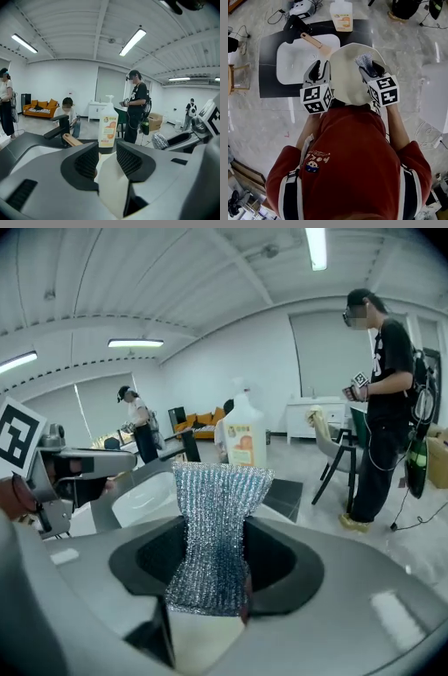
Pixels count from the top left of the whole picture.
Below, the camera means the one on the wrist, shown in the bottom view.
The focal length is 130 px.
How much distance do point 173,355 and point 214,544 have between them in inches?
175.92

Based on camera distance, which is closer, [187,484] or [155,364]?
[187,484]

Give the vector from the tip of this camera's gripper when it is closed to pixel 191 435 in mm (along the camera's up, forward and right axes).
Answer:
(114, 377, -106)

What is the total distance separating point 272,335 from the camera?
1.990 metres

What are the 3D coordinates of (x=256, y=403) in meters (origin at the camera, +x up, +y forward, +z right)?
(1.066, 2.770, 0.728)

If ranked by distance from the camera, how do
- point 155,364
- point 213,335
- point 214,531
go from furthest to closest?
point 155,364
point 213,335
point 214,531

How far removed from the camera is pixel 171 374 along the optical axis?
11.510 ft

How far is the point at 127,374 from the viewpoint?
292.7 centimetres

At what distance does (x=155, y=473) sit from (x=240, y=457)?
491mm

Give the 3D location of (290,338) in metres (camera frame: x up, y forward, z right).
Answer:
(2.112, 1.882, 1.286)

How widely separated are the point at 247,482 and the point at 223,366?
3.300 metres

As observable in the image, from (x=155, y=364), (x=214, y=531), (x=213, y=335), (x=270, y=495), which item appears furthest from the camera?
(x=155, y=364)

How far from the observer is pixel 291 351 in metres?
1.999

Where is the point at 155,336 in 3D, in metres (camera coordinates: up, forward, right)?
(2.590, 2.125, -1.482)

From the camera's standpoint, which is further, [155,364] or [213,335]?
[155,364]

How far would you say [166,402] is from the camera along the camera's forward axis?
155.48 inches

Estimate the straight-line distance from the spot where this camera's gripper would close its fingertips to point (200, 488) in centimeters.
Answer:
2.3

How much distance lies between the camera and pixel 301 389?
2267mm

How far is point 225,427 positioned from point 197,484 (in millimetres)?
246

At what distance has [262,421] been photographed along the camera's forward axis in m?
0.300

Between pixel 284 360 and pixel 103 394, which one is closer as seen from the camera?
pixel 284 360

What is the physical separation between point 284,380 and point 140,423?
2.647 m

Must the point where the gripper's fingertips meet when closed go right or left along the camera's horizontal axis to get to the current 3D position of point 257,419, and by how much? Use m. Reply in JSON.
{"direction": "right", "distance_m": 0.089}

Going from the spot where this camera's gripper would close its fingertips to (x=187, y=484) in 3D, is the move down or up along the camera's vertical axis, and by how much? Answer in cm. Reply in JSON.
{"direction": "up", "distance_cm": 2.5}

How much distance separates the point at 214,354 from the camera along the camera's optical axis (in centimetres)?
268.7

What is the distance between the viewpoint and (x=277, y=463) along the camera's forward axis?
1.909 meters

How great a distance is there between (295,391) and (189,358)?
2766mm
